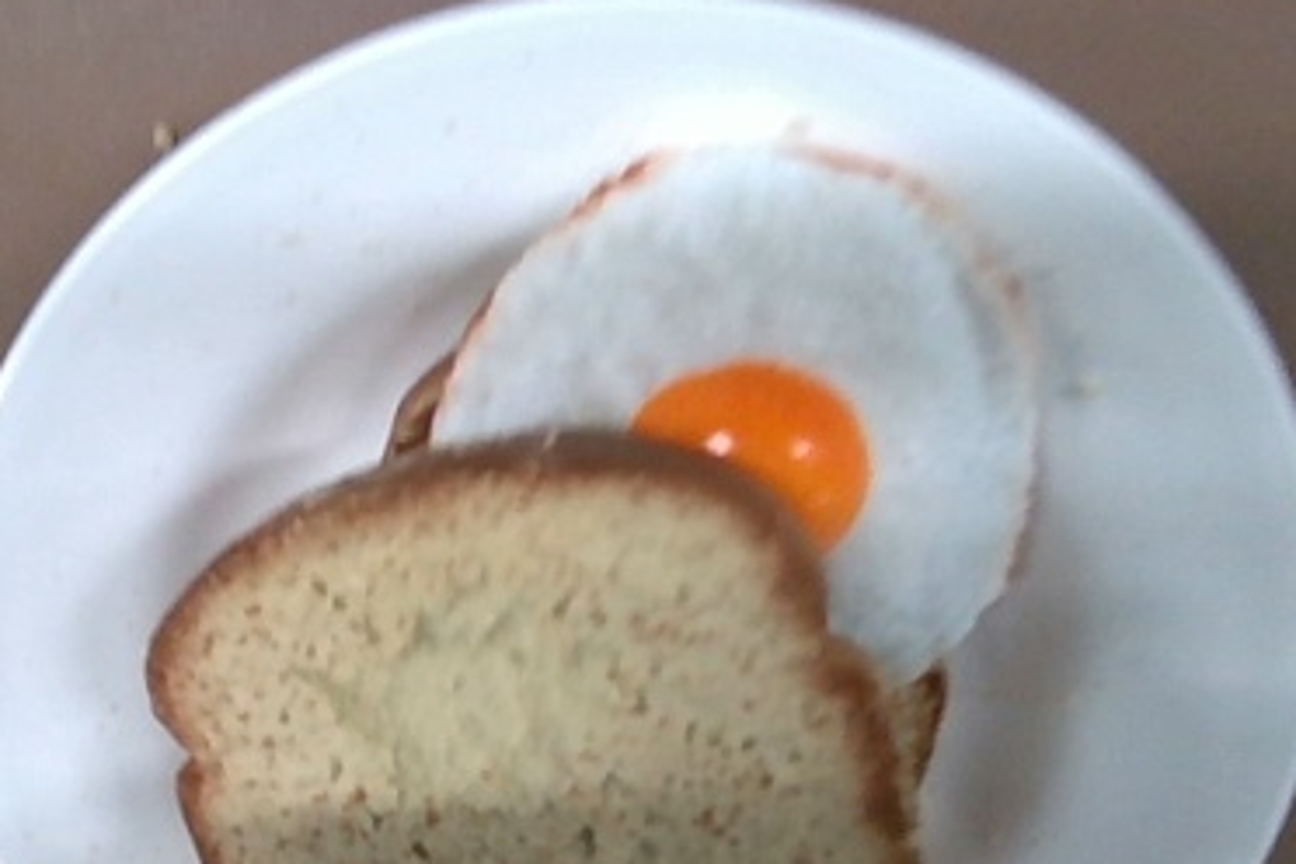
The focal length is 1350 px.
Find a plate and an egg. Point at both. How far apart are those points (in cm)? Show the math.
Plate: pixel (162, 416), depth ≈ 21.1 cm
Egg: pixel (789, 398), depth ≈ 19.5 cm
Gap in the image plane ≈ 9.4 cm
Depth gap = 21.1 − 19.5 = 1.6 cm
Total distance = √(gap in the image plane² + depth gap²) = √(9.4² + 1.6²) = 9.5 cm
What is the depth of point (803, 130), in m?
0.188
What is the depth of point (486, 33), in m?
0.182
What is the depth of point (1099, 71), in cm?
21.1
